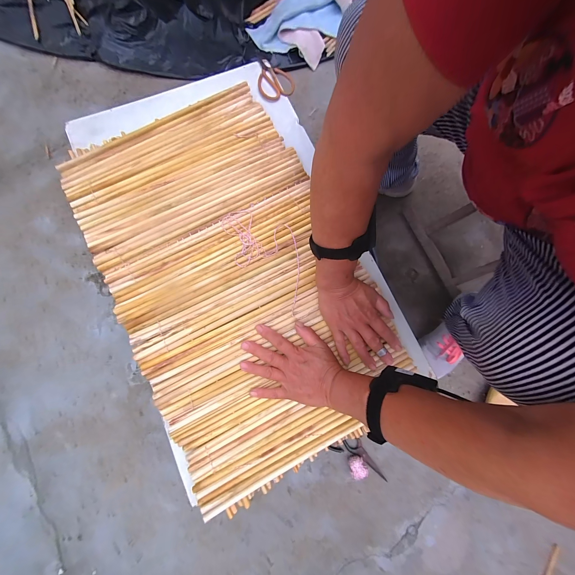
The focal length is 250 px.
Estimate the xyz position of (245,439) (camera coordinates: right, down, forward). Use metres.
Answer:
(-0.065, 0.235, 0.381)

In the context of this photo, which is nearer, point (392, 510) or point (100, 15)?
point (392, 510)

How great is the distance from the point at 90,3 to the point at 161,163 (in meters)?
0.95

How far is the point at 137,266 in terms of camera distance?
428mm

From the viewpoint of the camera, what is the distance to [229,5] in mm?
758

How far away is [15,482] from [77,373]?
261mm

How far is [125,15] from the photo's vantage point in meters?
0.79

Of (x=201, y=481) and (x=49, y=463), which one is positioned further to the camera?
(x=49, y=463)

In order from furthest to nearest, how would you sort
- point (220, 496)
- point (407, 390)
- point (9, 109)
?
point (9, 109) → point (220, 496) → point (407, 390)

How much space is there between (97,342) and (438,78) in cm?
78.0

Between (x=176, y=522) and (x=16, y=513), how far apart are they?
36.2 centimetres

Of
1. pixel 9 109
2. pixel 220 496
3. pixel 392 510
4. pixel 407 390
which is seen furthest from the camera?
pixel 9 109

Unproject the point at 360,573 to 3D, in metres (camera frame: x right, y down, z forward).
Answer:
(0.153, 0.599, 0.517)

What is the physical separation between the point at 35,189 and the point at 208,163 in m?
0.61

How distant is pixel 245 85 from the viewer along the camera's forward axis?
502mm

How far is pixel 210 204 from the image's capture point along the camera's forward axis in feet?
1.50

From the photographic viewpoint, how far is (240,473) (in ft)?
1.20

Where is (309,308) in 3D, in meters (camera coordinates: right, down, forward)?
(0.038, 0.036, 0.429)

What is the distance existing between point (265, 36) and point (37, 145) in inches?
31.16

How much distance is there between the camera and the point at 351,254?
12.81 inches

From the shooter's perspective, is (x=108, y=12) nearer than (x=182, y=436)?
No

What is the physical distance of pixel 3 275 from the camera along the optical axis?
0.65 meters
